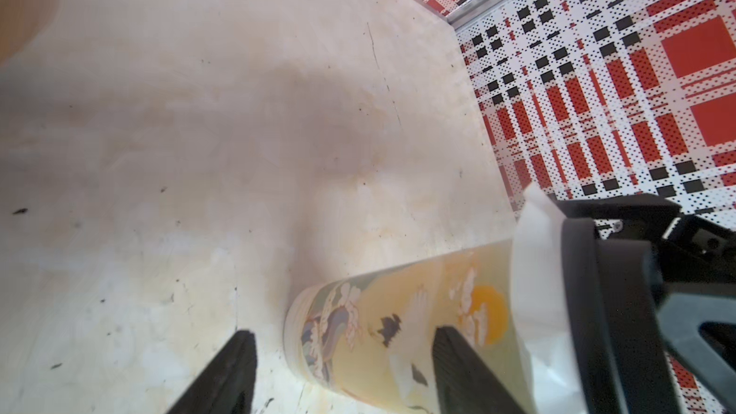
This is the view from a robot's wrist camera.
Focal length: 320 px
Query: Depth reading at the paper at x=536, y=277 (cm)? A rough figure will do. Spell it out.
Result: Ten centimetres
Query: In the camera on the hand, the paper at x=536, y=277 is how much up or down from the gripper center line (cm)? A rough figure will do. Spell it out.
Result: One centimetre up
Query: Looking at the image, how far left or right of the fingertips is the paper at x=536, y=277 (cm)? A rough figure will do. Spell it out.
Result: Six centimetres right
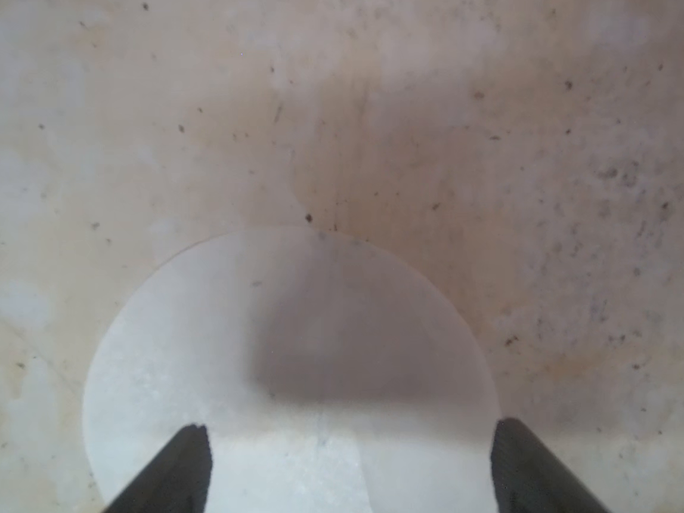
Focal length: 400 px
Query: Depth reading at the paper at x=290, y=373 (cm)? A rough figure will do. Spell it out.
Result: Twelve centimetres
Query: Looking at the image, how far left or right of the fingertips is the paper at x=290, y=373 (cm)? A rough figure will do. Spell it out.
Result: Two centimetres left
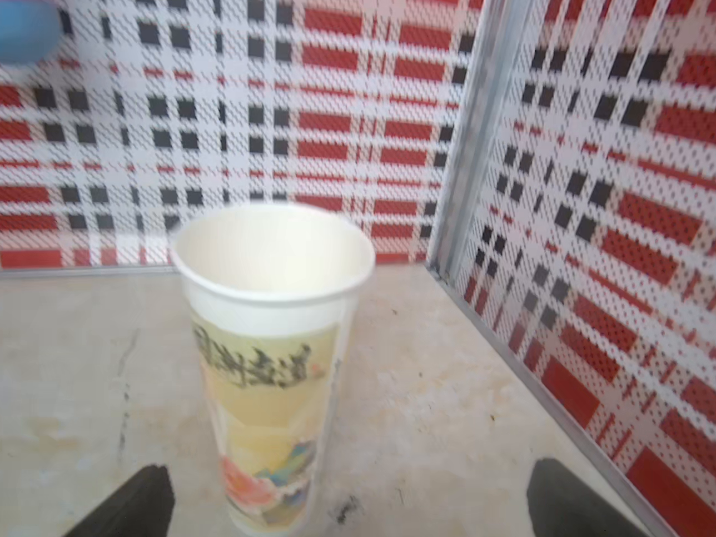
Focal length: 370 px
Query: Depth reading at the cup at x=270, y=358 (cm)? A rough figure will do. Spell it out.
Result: Fifteen centimetres
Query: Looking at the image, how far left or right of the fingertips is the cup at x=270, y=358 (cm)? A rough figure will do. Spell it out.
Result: Three centimetres left
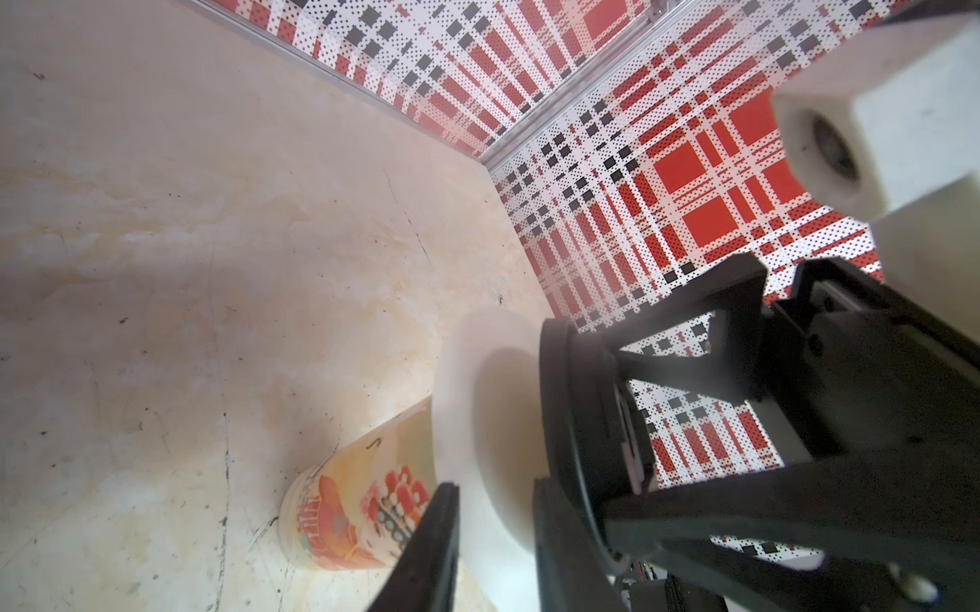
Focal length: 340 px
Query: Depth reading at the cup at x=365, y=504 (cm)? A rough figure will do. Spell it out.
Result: Fifteen centimetres
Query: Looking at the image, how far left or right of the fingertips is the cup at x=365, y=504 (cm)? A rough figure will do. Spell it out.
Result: Six centimetres left
